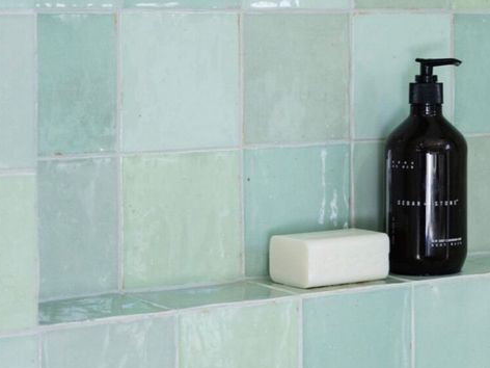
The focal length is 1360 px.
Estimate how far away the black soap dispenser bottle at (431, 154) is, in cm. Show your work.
Edges: (425, 57), (425, 276)
Actual size: about 20.9 cm
Size in the image = 276 - 57 = 219 px
Distance = focal length * actual size / size in the image = 1360 * 20.9 / 219 = 129.8 cm
